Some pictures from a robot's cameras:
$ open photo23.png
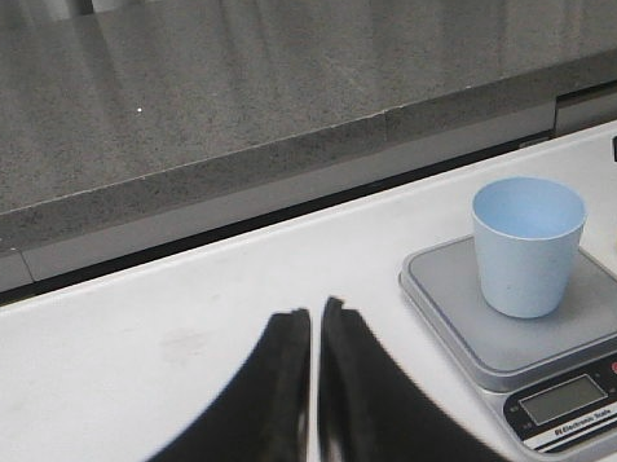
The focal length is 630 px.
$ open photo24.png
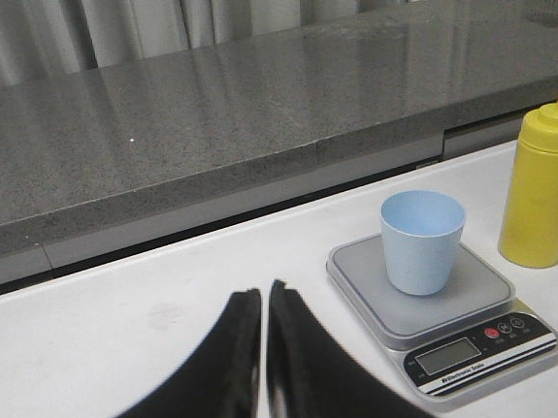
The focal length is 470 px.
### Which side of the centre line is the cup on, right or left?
Right

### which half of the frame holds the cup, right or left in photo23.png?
Right

